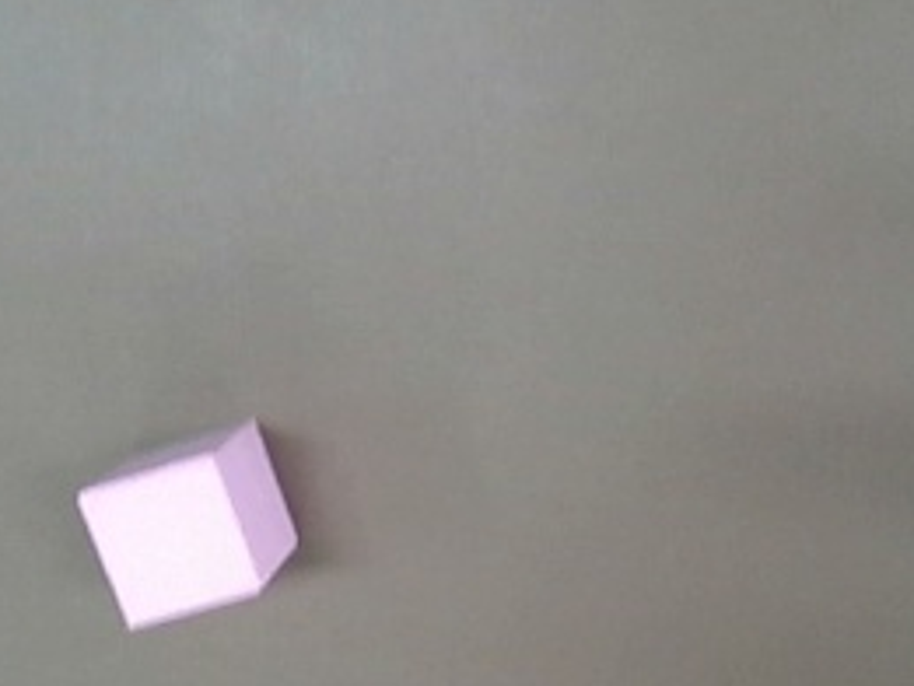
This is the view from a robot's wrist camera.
In this image, the depth of the loose pink cube near (187,523) is roughly 54.9 centimetres.
The loose pink cube near (187,523) is approximately 8.2 centimetres in width.
